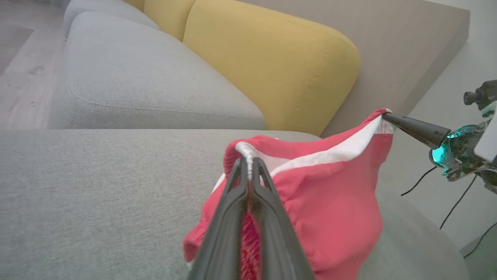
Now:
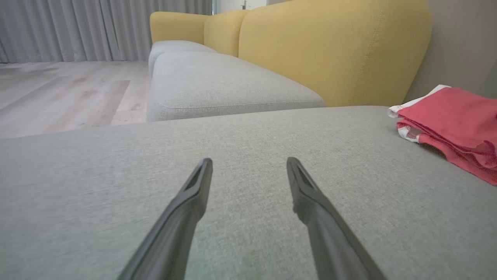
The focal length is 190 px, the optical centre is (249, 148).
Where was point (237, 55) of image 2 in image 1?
[181, 39]
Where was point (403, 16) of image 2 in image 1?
[340, 60]
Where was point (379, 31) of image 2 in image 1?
[320, 68]
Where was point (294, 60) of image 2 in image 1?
[242, 67]
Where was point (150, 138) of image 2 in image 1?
[55, 176]
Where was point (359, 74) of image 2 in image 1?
[297, 101]
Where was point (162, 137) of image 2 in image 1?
[75, 176]
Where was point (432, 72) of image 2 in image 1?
[350, 109]
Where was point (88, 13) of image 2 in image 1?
out of view
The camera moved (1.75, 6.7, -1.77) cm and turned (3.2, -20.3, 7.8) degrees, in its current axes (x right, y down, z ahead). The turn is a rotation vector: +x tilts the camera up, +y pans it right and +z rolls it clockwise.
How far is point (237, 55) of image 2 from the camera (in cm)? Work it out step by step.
In image 1: (181, 39)
Lens distortion: small
Corrected for the turn = (181, 39) rotated by (-3.2, 20.3, -7.8) degrees = (240, 64)
Parallax in y = 64 − 55 = 9 px, too small to triangulate
Depth ≈ 148.8 cm
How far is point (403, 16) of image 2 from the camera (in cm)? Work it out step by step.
In image 1: (340, 60)
Lens distortion: too large to triangulate
Depth ≈ 52.1 cm
